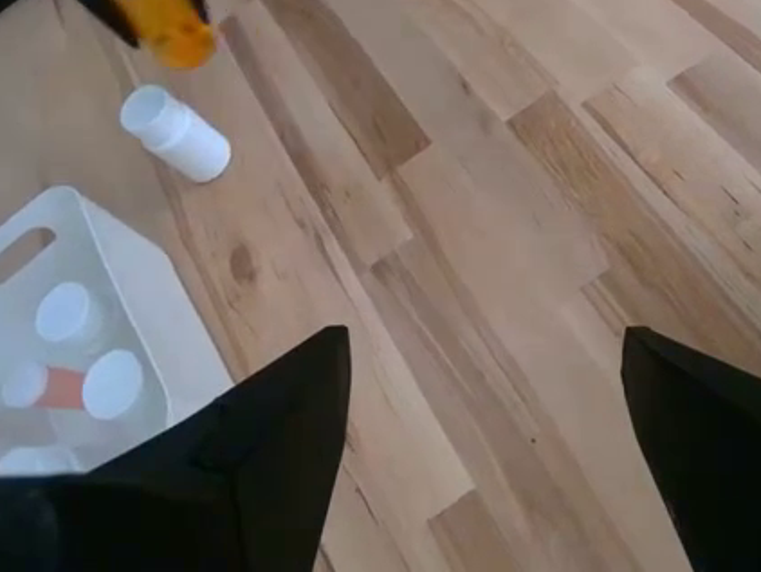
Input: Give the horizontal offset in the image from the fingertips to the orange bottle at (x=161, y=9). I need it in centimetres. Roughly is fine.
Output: left: 16
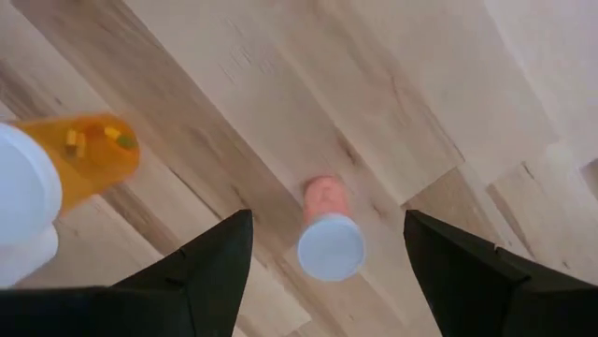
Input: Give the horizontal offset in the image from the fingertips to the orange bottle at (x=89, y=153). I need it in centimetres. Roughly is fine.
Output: left: 11
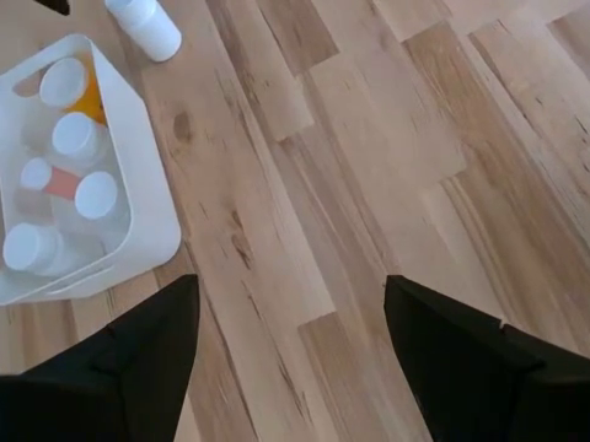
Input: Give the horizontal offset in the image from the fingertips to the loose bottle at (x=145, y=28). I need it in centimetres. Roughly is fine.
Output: left: 11
